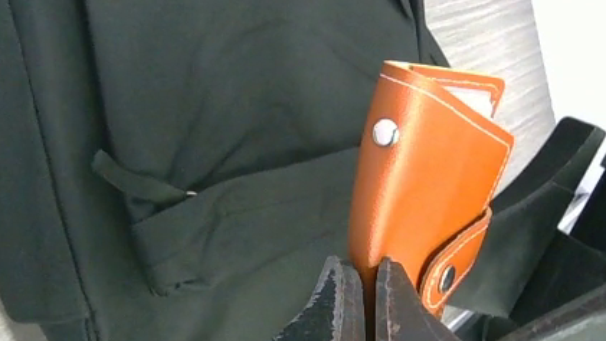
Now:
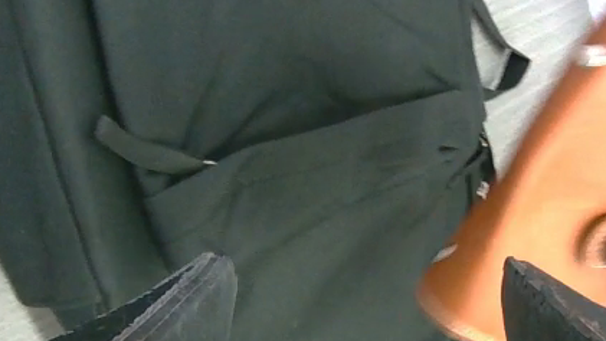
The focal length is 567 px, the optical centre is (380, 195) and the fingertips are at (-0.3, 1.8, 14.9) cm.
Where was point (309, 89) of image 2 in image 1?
[281, 131]
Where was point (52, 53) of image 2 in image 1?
[56, 93]
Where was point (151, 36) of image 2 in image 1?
[143, 81]
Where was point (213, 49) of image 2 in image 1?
[197, 94]
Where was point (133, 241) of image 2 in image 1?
[119, 262]
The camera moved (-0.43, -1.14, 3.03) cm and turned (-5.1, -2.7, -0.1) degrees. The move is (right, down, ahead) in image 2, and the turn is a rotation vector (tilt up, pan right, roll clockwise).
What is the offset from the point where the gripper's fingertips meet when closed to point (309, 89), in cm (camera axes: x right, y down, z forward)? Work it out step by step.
Match in image 1: (281, 131)
Lens distortion: small
Without the rotation = (281, 131) rotated by (5.1, 2.7, 0.1) degrees = (307, 80)
Parallax in y = 80 - 89 = -9 px, too small to triangulate
Depth ≈ 30.1 cm
Right of the camera = (x - centre x) · depth / focal length = (309 - 380) · 30.1 / 567 = -3.8 cm
Down from the camera = (y - centre y) · depth / focal length = (89 - 195) · 30.1 / 567 = -5.6 cm
From the fingertips = (right, down, depth) - fingertips = (-3.8, -5.6, 30.1) - (-0.3, 1.8, 14.9) = (-3.5, -7.4, 15.2) cm
If I closed now, would that point be between the fingertips? no
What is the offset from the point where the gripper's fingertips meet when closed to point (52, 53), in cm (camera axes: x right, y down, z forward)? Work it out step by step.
Match in image 1: (56, 93)
Lens distortion: small
Without the rotation = (56, 93) rotated by (5.1, 2.7, 0.1) degrees = (85, 43)
Parallax in x = 85 - 52 = 33 px
Pixels from centre = 85 - 380 = -295 px
Depth = (focal length · move right - pixels from centre · move ahead) / parallax = (567 · (-0.43) - (-295) · 3.03) / 33 = (-243.81 - (-893.85)) / 33 = 650.04 / 33 = 19.7 cm
Right of the camera = (x - centre x) · depth / focal length = (52 - 380) · 19.7 / 567 = -11.4 cm
Down from the camera = (y - centre y) · depth / focal length = (53 - 195) · 19.7 / 567 = -4.9 cm
From the fingertips = (right, down, depth) - fingertips = (-11.4, -4.9, 19.7) - (-0.3, 1.8, 14.9) = (-11.1, -6.7, 4.8) cm
If I closed now, would that point be between the fingertips? no
